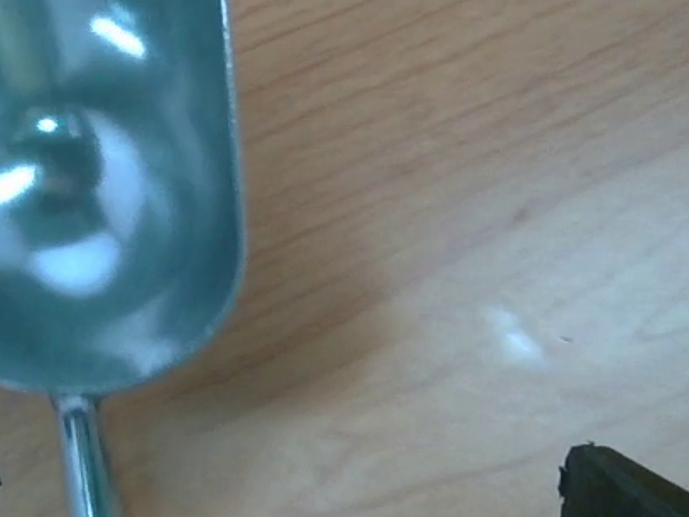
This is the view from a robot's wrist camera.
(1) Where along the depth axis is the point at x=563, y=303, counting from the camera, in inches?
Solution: 5.6
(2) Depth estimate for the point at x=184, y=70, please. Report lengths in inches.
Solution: 4.7
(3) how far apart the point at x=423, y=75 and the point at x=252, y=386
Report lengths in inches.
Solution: 2.7
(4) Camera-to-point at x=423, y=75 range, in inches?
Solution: 5.1
